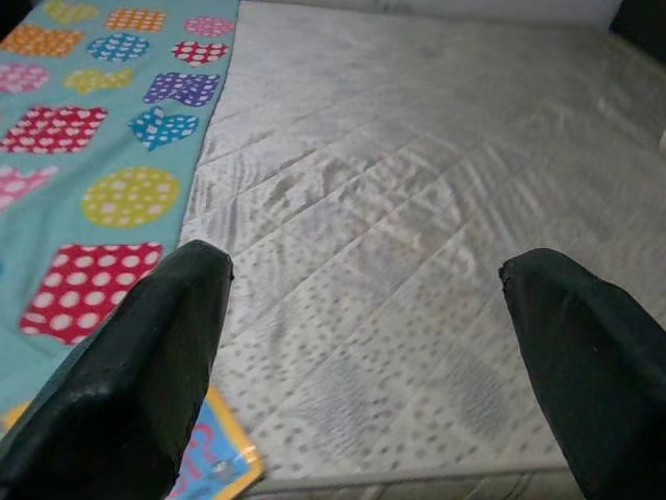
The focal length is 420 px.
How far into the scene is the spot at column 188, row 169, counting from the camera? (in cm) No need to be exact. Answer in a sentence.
The estimated depth of the spot at column 188, row 169 from the camera is 70 centimetres.

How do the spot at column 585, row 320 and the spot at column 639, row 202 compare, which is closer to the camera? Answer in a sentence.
Between the spot at column 585, row 320 and the spot at column 639, row 202, the one more in the foreground is the spot at column 585, row 320.

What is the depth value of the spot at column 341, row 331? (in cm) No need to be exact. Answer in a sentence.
The spot at column 341, row 331 lies at roughly 52 centimetres from the camera.

